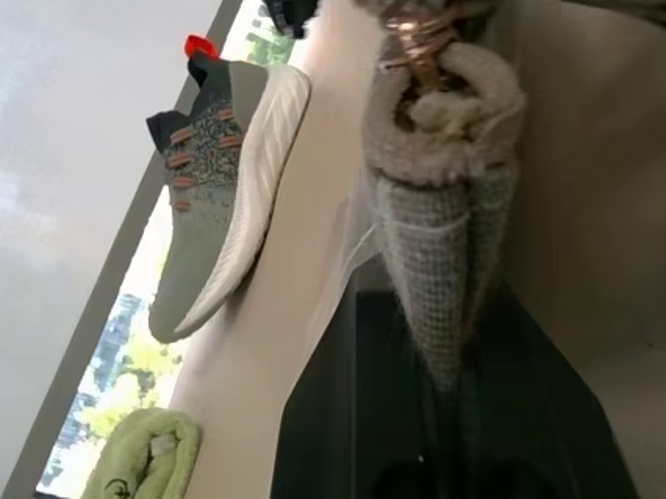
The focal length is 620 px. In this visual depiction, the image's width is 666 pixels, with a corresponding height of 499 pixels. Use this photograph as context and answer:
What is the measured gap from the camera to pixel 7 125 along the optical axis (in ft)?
2.246

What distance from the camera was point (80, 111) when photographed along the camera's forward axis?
2.330ft

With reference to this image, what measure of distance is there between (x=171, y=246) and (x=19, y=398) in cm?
33.1

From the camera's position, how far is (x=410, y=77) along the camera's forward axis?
6.4 cm

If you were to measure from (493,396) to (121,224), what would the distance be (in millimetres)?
712

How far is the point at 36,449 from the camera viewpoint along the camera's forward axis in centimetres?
64.6

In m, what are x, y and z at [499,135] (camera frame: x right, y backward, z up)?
(0.016, -0.058, 0.011)

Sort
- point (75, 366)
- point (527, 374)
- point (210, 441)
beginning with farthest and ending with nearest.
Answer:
point (75, 366), point (210, 441), point (527, 374)

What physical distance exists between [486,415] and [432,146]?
2.7 cm

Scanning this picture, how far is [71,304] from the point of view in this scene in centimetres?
69.7

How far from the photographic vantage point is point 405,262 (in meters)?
0.062

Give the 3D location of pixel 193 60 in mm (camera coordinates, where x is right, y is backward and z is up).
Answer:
(-115, -503, 156)

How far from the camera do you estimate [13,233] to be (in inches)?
26.95

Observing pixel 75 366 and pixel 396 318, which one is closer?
pixel 396 318

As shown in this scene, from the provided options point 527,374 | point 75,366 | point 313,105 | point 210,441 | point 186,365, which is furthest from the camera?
point 75,366

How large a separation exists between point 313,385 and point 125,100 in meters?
0.730

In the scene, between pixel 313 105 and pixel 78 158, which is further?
pixel 78 158

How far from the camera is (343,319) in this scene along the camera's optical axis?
7.0 cm

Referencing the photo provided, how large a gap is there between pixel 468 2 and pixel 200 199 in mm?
408

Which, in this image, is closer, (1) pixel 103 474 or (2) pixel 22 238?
(1) pixel 103 474

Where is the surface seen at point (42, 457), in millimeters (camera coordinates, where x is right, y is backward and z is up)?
(-297, -647, -213)

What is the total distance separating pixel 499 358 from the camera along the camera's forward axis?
6.5 centimetres
